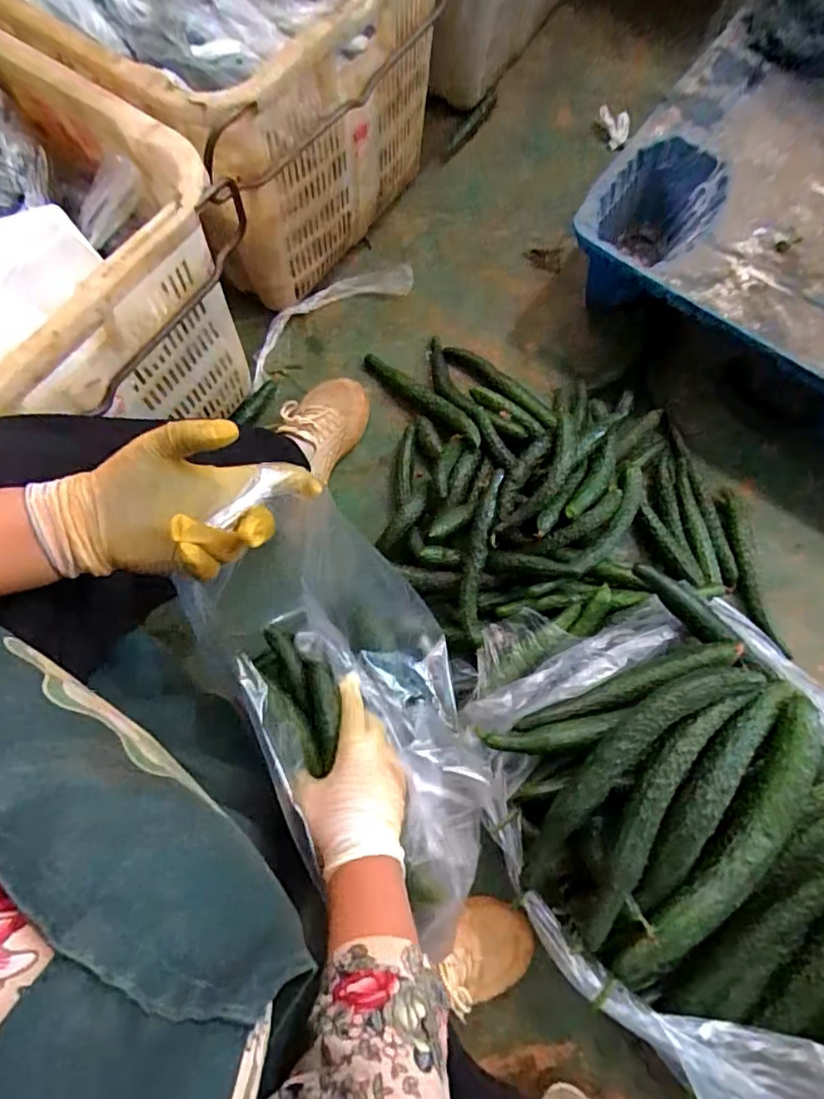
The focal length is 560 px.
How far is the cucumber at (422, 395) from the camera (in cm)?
82.6
